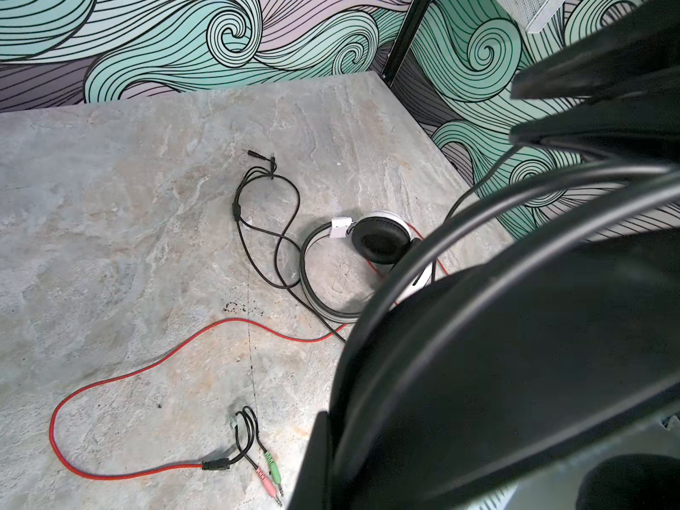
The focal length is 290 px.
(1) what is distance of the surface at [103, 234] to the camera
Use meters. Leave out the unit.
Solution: 0.404
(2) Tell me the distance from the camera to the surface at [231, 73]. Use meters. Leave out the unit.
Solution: 0.625
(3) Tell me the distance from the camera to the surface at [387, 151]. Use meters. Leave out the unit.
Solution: 0.704
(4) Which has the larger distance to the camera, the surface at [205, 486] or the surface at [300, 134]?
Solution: surface at [300, 134]
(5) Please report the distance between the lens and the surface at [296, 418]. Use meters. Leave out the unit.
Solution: 0.381
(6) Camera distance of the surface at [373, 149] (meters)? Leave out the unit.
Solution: 0.692
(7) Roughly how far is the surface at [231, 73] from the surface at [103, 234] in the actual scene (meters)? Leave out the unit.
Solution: 0.418
